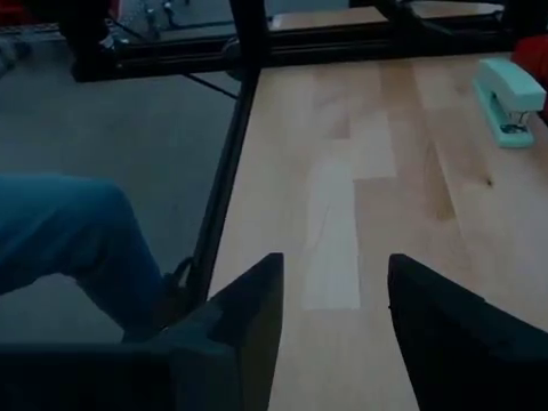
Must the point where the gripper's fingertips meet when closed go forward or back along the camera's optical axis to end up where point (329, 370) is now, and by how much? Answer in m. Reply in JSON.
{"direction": "forward", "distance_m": 0.139}

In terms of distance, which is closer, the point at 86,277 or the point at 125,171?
the point at 86,277

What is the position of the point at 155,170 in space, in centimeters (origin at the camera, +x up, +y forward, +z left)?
(14.1, 154.5, 47.6)

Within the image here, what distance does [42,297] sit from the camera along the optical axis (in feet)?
3.924

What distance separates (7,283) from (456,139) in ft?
1.940

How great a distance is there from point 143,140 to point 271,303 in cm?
174.2

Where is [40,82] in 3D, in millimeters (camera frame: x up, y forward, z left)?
(706, 2223, 1339)

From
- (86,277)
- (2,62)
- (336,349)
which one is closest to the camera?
(336,349)

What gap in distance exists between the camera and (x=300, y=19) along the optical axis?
0.609 meters

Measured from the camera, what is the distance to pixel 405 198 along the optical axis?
0.332 meters

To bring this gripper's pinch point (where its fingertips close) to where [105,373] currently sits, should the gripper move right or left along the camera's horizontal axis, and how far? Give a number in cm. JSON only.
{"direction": "left", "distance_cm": 3.5}

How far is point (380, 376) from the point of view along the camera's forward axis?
238 mm

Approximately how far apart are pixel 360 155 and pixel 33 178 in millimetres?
460

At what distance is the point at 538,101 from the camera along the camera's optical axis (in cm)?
32.3

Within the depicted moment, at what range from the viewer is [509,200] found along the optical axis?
0.311 m

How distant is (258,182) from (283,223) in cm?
6.0

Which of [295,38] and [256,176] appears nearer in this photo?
[256,176]

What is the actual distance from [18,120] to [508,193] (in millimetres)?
2280

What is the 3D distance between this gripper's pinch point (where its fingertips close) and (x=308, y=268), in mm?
196

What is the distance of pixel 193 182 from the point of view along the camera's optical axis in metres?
1.469

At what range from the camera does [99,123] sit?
6.036 ft

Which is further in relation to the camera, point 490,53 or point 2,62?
point 2,62

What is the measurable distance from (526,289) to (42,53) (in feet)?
9.750

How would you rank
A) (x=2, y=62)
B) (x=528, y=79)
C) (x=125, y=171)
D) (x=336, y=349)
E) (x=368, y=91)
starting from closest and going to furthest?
(x=336, y=349)
(x=528, y=79)
(x=368, y=91)
(x=125, y=171)
(x=2, y=62)

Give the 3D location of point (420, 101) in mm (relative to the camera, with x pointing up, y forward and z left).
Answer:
(122, 421, -171)

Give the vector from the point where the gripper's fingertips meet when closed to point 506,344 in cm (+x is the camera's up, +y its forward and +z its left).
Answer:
(-0.3, -5.2, -1.8)

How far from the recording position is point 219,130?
1656 mm
